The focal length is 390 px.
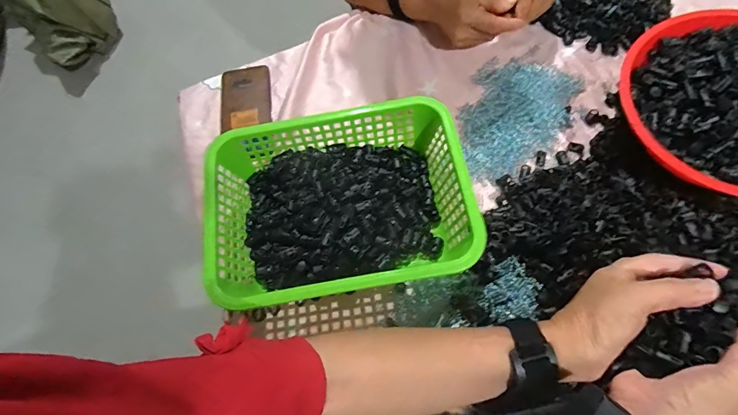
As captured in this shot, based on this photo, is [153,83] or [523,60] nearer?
[523,60]

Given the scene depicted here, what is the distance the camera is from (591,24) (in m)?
0.577

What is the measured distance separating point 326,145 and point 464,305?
0.844 feet

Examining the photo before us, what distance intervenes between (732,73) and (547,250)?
0.897 ft

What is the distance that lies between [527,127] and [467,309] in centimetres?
26.0

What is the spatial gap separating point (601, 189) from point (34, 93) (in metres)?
1.290

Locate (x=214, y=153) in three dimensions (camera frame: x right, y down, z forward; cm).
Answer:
(-18.1, -6.4, 45.9)

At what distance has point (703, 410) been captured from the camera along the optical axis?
26.8 centimetres

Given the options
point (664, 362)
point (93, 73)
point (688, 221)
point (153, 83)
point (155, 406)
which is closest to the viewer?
point (155, 406)

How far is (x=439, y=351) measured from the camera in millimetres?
309

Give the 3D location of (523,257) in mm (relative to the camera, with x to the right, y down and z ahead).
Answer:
(180, 58, 455)

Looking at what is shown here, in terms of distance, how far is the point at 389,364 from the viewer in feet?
0.994

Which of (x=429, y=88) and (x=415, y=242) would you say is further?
(x=429, y=88)

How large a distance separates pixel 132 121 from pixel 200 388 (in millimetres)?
1250

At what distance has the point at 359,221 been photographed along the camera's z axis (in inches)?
17.88

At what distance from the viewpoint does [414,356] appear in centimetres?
30.7

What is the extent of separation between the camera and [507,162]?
1.666ft

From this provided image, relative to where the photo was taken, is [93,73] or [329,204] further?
[93,73]

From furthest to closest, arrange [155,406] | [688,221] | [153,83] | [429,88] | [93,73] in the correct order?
[153,83]
[93,73]
[429,88]
[688,221]
[155,406]

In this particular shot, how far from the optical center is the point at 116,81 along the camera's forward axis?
1.122 m

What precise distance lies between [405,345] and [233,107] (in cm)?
42.5

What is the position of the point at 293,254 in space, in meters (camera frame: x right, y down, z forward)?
(-0.088, 0.055, 0.459)

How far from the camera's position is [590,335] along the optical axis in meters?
0.304
